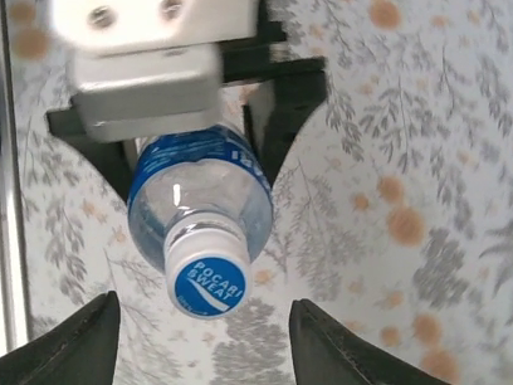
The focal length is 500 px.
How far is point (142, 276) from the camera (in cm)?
46.8
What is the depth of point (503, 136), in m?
0.555
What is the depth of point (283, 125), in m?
0.221
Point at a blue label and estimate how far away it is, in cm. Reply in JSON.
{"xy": [211, 284], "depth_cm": 16.8}
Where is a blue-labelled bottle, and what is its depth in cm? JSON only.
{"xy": [200, 195], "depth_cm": 19.2}
